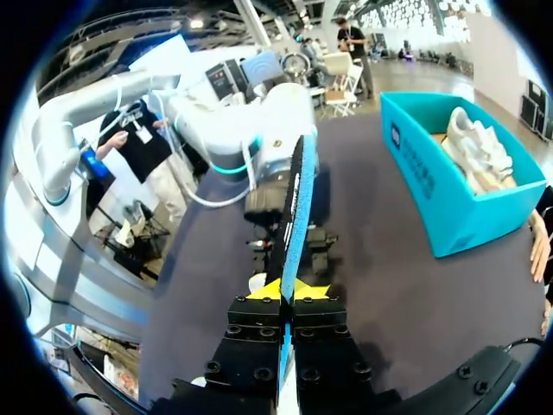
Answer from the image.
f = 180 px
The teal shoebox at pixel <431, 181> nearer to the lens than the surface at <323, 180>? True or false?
true
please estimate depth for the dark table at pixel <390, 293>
Estimated at 0.219 m.
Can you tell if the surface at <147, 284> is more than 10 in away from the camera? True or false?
true
